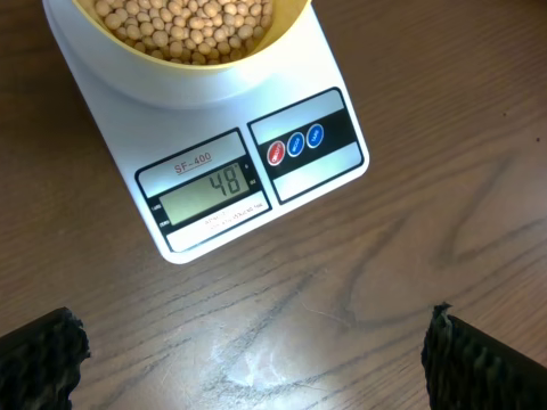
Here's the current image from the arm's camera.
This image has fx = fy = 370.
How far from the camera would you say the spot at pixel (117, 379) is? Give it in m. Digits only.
0.221
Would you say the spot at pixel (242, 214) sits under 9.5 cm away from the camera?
nope
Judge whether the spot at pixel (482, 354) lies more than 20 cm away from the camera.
nope
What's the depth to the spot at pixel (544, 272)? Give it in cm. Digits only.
31.9
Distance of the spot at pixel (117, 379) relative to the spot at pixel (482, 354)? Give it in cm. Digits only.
21.3
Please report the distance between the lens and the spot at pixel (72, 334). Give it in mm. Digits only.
94
